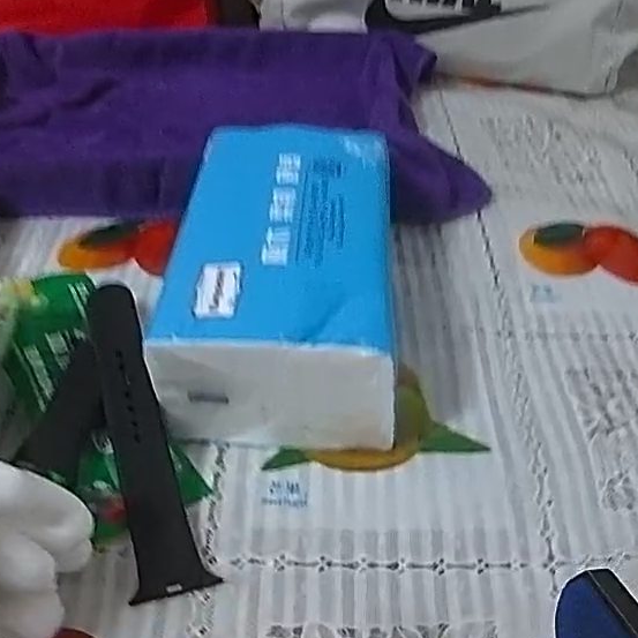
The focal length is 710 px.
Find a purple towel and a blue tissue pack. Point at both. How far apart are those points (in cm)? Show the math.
Purple towel: pixel (58, 126), depth ≈ 47.1 cm
Blue tissue pack: pixel (270, 339), depth ≈ 24.0 cm
Gap across the image ≈ 21.7 cm
Depth gap = 47.1 - 24.0 = 23.1 cm
Total distance = √(gap across the image² + depth gap²) = √(21.7² + 23.1²) = 31.7 cm
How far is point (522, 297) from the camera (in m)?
0.332
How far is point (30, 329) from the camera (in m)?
0.288
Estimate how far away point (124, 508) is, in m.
0.257
